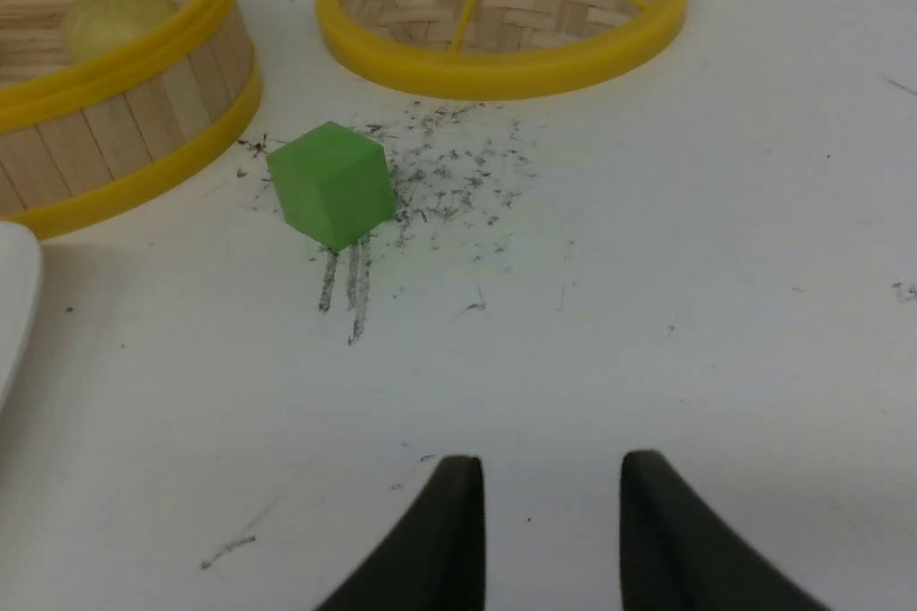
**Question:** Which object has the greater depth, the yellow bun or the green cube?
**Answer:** the yellow bun

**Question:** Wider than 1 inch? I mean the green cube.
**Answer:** yes

